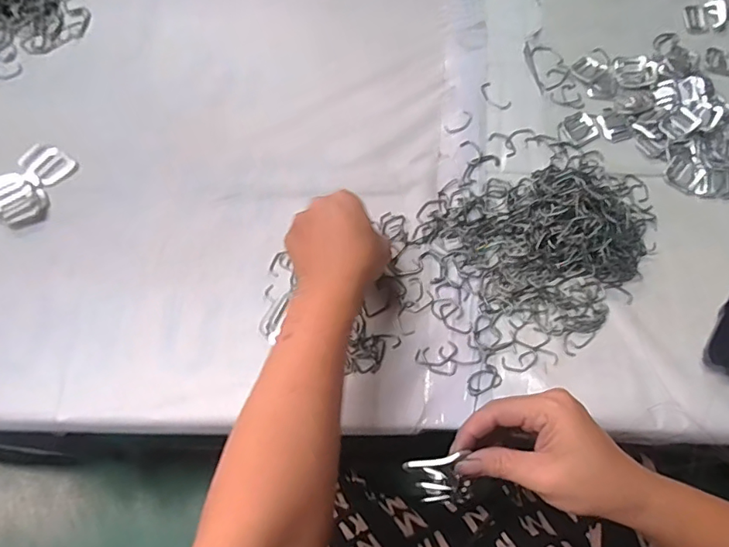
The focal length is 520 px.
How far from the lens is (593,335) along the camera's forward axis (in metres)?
0.45

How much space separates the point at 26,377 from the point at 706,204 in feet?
2.20

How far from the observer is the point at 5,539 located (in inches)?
50.81

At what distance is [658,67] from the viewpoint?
1.811ft

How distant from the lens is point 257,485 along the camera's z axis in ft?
0.98

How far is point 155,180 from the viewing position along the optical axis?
1.931 feet

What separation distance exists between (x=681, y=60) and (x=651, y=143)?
12.3cm

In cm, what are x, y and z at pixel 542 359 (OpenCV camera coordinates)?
(16.2, 7.8, 44.7)

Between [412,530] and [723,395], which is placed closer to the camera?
[723,395]

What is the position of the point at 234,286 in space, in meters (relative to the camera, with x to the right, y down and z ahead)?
(-0.121, 0.015, 0.527)

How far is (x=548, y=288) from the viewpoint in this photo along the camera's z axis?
1.543 ft

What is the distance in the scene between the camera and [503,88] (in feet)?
1.91

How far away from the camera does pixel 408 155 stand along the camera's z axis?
0.56m

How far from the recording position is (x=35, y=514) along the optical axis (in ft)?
4.21

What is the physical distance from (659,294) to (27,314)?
0.60 meters

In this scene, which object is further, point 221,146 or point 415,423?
point 221,146

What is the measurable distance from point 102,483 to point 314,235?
3.764ft

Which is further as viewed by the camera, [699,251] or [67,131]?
[67,131]

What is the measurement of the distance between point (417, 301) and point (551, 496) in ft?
0.75

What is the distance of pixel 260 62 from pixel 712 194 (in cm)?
50.2

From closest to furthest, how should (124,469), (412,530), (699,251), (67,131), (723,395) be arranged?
(723,395)
(699,251)
(412,530)
(67,131)
(124,469)

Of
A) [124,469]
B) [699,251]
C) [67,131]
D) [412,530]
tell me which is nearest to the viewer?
[699,251]

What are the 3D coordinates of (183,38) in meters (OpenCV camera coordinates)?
(-0.202, -0.268, 0.668)
